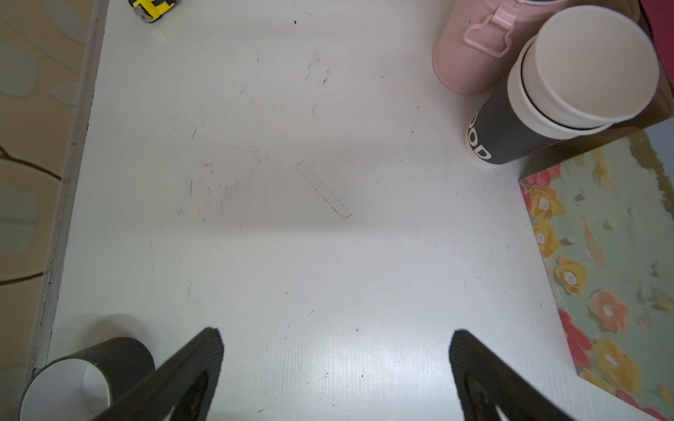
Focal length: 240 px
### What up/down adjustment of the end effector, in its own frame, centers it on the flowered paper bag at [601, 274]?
down: 0.055 m

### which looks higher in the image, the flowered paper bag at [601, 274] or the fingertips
the flowered paper bag at [601, 274]

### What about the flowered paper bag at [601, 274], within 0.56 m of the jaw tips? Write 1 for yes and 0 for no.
1

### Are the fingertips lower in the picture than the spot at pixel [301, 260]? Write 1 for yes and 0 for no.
1

